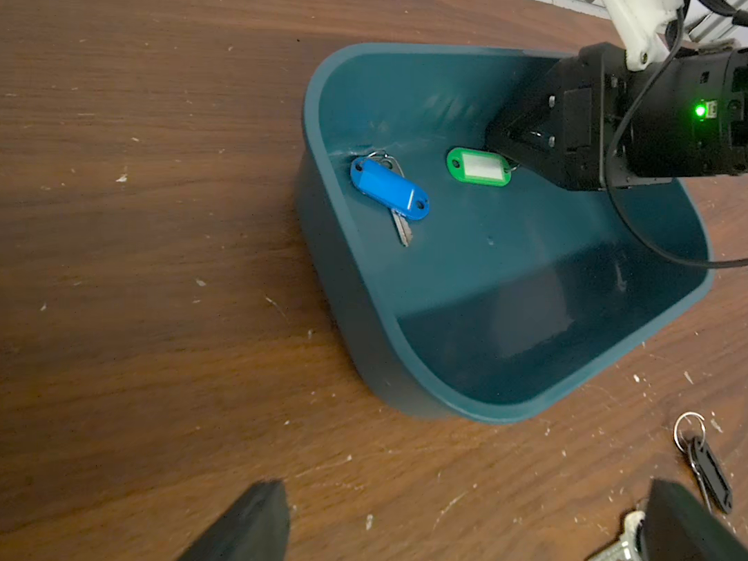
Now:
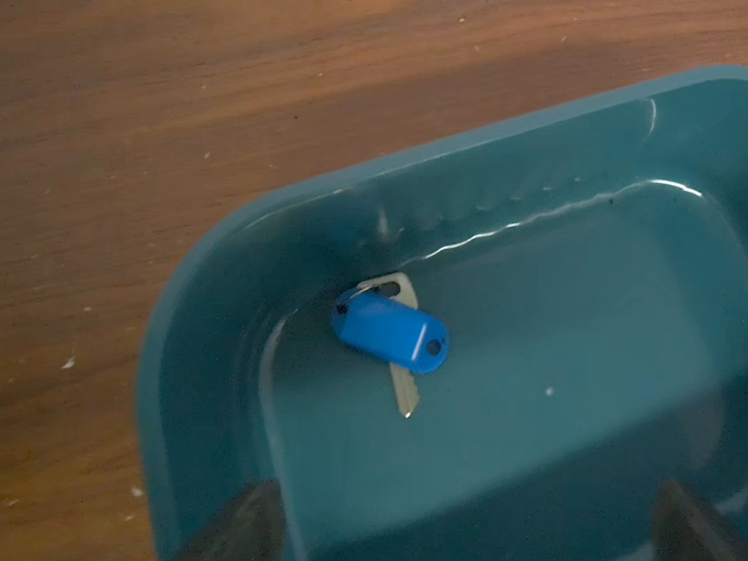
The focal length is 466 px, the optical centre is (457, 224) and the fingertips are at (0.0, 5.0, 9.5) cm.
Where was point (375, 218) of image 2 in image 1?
[394, 100]
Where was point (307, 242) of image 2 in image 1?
[355, 101]
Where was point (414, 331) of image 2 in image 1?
[407, 191]
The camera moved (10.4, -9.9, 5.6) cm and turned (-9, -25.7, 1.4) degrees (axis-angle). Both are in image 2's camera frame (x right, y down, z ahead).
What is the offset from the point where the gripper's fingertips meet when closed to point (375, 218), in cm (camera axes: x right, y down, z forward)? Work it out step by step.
Match in image 1: (394, 100)
Lens distortion: small
Corrected for the turn = (394, 100) rotated by (9, 25.7, -1.4) degrees = (607, 8)
Parallax in x = 607 - 375 = 232 px
Pixels from centre = 607 - 457 = 150 px
Depth = (focal length * move right - pixels from centre * move ahead) / parallax = (466 * 10.4 - 150 * 5.6) / 232 = (4846.4 - 840) / 232 = 4006.4 / 232 = 17.3 cm
Right of the camera = (x - centre x) * depth / focal length = (375 - 457) * 17.3 / 466 = -3.0 cm
Down from the camera = (y - centre y) * depth / focal length = (218 - 224) * 17.3 / 466 = -0.2 cm
Offset = (right, down, depth) - fingertips = (-3.0, -0.2, 17.3) - (0.0, 5.0, 9.5) = (-3.0, -5.2, 7.8) cm
Between the fingers? no
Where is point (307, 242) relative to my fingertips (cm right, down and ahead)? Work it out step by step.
Match in image 1: (355, 101)
Lens distortion: small
Corrected for the turn = (355, 101) rotated by (9, 25.7, -1.4) degrees = (564, 17)
Parallax in x = 564 - 307 = 257 px
Pixels from centre = 564 - 457 = 107 px
Depth = (focal length * move right - pixels from centre * move ahead) / parallax = (466 * 10.4 - 107 * 5.6) / 257 = (4846.4 - 599.2) / 257 = 4247.2 / 257 = 16.5 cm
Right of the camera = (x - centre x) * depth / focal length = (307 - 457) * 16.5 / 466 = -5.3 cm
Down from the camera = (y - centre y) * depth / focal length = (242 - 224) * 16.5 / 466 = 0.6 cm
Offset = (right, down, depth) - fingertips = (-5.3, 0.6, 16.5) - (0.0, 5.0, 9.5) = (-5.3, -4.4, 7.0) cm
Between the fingers? no
